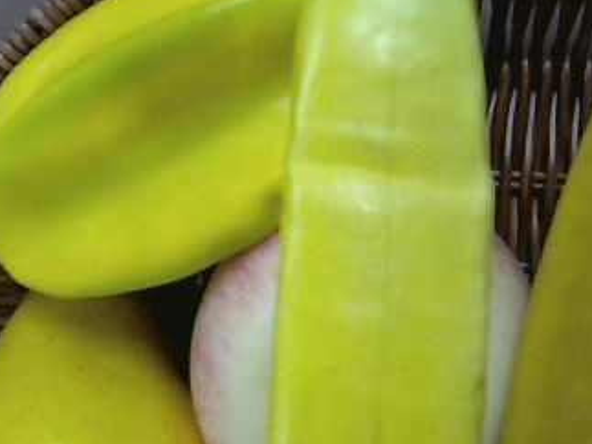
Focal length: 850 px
Operator: Please compare the spot at column 400, row 277 and the spot at column 252, row 109 and say which is nearer to the camera.
Robot: the spot at column 400, row 277
Operator: Please identify which of the spot at column 149, row 355 and the spot at column 169, row 173 is nearest the camera.
Robot: the spot at column 169, row 173
Operator: What's farther from the viewpoint: the spot at column 327, row 270 or the spot at column 209, row 413?
Robot: the spot at column 209, row 413
Operator: Depth estimate for the spot at column 250, row 384, please.
Robot: 16.8 cm
Operator: Estimate, in the real 3D scene, the distance from the spot at column 169, row 173 to the spot at column 209, row 413.
Robot: 5.0 cm
